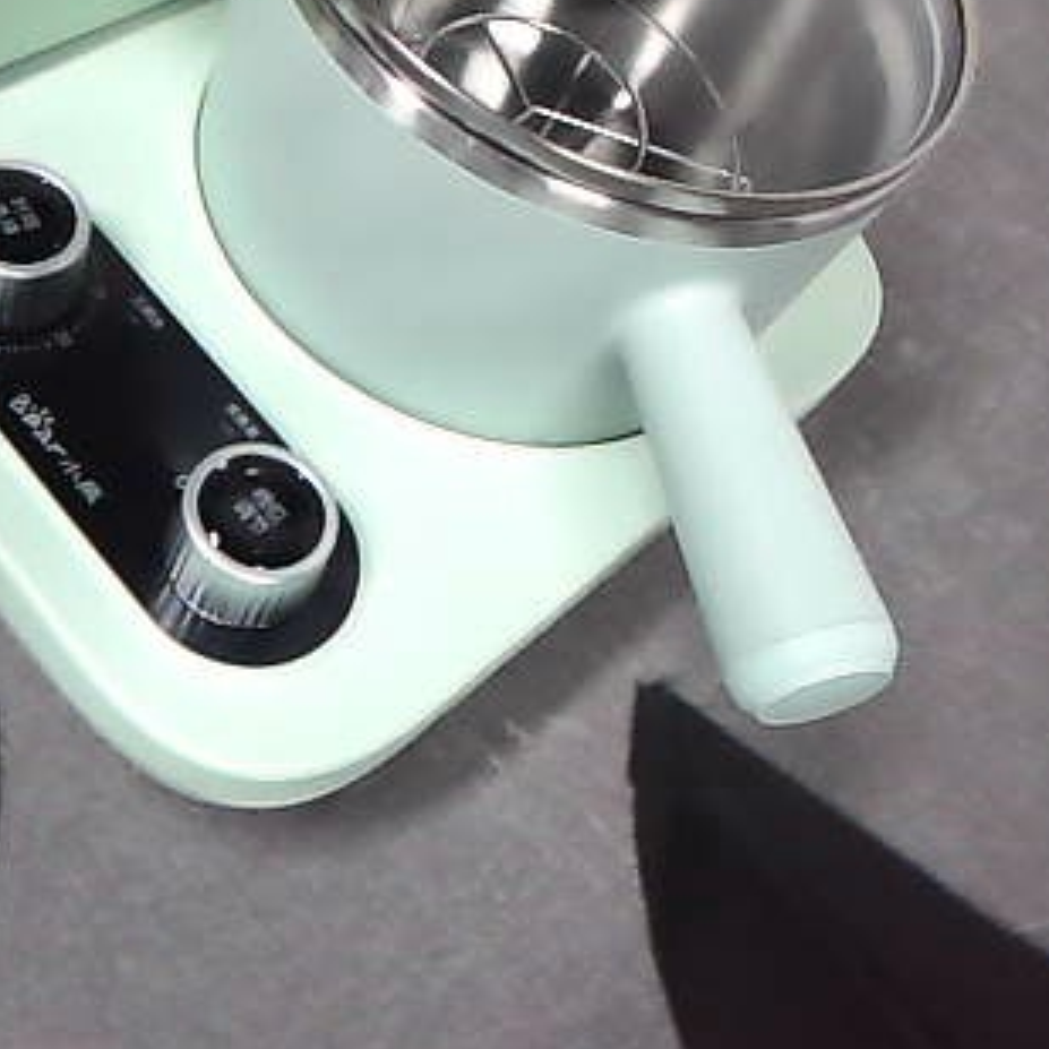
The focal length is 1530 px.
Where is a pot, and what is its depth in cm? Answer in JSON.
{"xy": [439, 185], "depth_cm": 29.7}
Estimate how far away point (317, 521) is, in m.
0.312
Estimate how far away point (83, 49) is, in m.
0.390
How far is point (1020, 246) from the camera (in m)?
0.530
